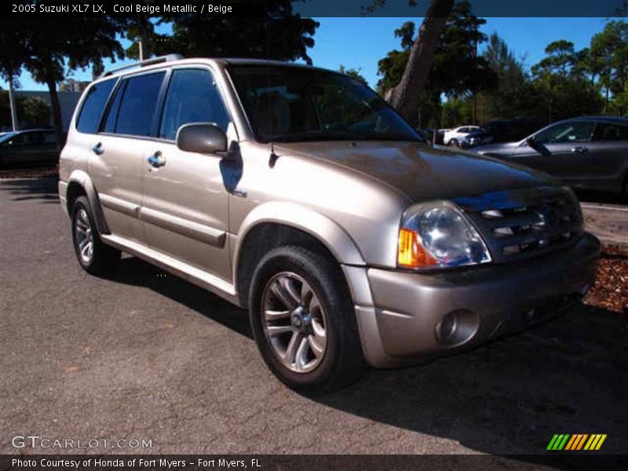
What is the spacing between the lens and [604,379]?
3.48 m

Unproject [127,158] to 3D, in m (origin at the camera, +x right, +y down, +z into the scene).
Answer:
(-1.47, -0.60, 4.62)

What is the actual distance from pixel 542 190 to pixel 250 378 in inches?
78.5

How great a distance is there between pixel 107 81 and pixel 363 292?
390 cm

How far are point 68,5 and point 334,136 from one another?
15.0 m

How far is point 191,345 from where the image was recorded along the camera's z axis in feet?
13.0

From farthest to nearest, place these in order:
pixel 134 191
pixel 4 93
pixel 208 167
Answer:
pixel 4 93 > pixel 134 191 > pixel 208 167

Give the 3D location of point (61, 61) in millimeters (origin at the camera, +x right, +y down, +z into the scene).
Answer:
(-8342, -5747, 19391)

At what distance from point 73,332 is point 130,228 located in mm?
938

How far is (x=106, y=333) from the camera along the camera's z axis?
4.21 m

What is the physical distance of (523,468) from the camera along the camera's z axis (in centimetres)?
263

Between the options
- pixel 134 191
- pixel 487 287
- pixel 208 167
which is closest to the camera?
pixel 487 287

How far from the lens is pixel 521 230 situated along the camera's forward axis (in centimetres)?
296

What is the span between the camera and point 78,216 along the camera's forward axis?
5.76m

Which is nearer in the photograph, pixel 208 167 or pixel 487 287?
pixel 487 287

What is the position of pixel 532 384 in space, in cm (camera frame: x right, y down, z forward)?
(128, 87, 343)

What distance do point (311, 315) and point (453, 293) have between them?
85 centimetres

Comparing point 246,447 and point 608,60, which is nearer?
point 246,447

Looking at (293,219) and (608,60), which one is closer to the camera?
(293,219)

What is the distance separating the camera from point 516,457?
2709 mm

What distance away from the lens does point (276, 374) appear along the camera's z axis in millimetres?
3352

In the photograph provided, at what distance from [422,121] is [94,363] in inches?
2204

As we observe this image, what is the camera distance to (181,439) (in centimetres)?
283
